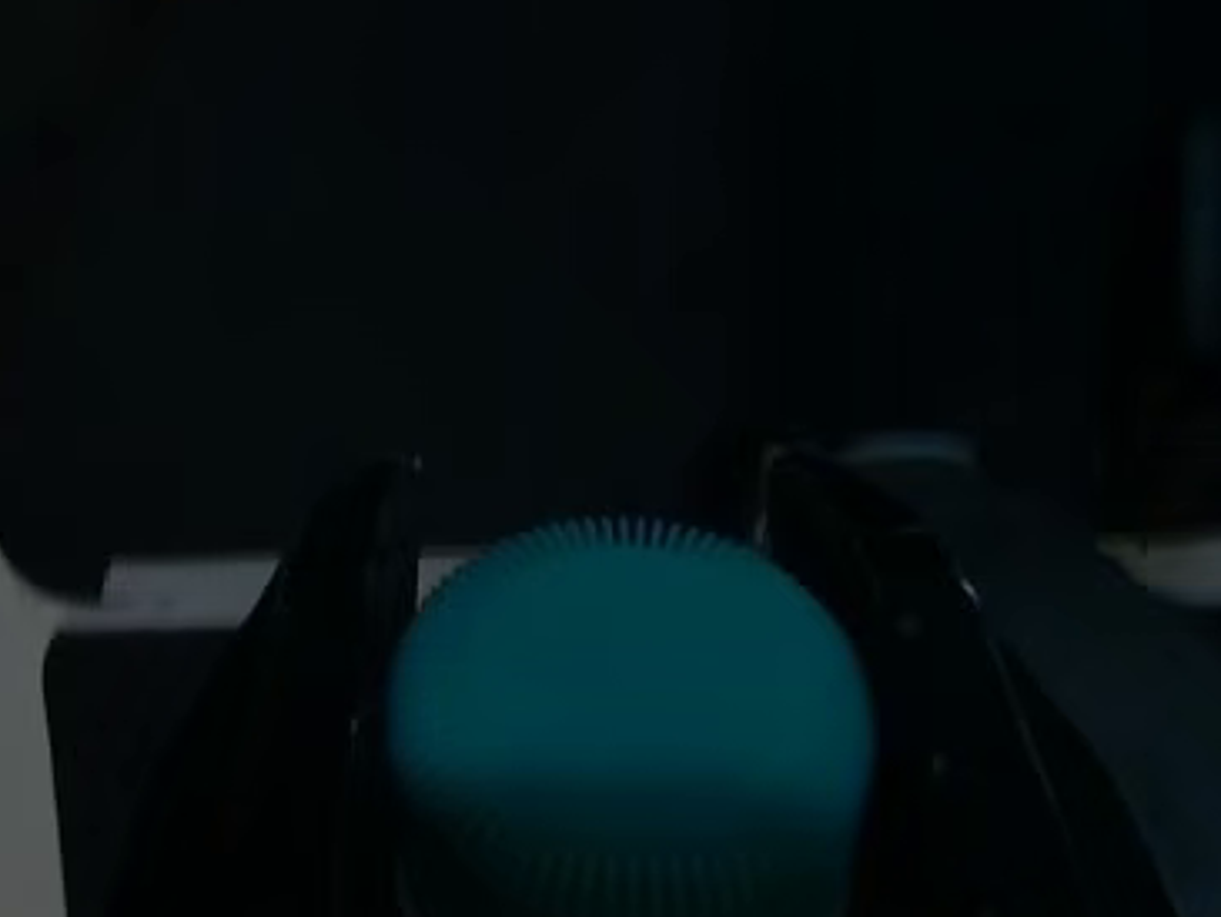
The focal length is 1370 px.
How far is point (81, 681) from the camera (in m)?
0.606
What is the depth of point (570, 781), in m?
0.070
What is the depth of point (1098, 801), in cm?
7.2
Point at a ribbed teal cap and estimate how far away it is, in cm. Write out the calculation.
Location: (627, 714)
Edge pixels: (396, 781), (868, 781)
Size in the image = 868 − 396 = 472 px
True size ≈ 2.5 cm
Distance = focal length × true size ÷ size in the image = 1370 × 2.5 ÷ 472 = 7.3 cm
